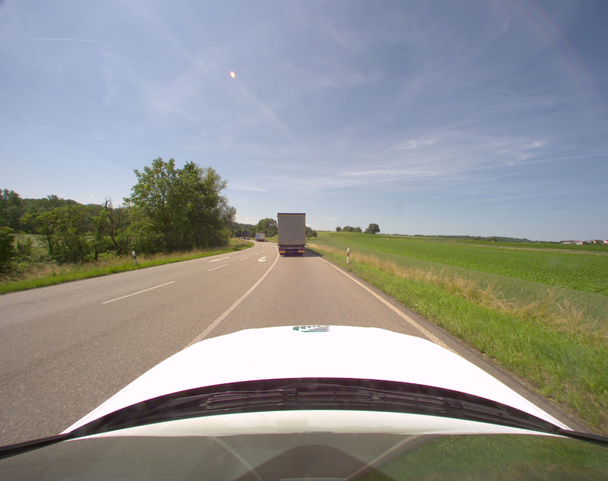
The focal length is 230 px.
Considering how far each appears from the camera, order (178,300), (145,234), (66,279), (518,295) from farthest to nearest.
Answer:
1. (145,234)
2. (518,295)
3. (66,279)
4. (178,300)

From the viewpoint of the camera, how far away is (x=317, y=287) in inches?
285

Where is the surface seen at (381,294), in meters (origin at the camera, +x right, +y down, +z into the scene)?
(2.01, 1.49, 6.24)

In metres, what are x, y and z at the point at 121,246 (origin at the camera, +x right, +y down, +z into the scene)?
(-17.99, 0.73, 21.95)

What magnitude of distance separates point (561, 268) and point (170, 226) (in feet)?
147

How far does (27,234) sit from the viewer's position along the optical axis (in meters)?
14.5

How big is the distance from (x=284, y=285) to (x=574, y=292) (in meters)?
14.9

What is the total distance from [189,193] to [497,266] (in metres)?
37.6

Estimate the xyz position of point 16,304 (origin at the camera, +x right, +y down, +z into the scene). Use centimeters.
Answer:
(-738, 164, 576)

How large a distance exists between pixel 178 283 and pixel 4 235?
1147 centimetres

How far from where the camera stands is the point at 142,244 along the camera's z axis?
23.0 metres

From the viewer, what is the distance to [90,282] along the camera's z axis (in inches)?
347

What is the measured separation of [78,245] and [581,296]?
3069 centimetres

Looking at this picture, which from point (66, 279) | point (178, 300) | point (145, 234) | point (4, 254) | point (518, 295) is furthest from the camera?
point (145, 234)

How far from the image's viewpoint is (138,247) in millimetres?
23567

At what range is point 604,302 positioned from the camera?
9712mm

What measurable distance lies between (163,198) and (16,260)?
17.0 metres

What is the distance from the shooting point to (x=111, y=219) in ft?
69.2

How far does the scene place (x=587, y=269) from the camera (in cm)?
2364

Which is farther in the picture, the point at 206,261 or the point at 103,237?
the point at 103,237

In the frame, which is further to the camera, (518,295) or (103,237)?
(103,237)

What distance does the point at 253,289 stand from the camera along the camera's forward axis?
713cm

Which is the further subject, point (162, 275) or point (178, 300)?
point (162, 275)
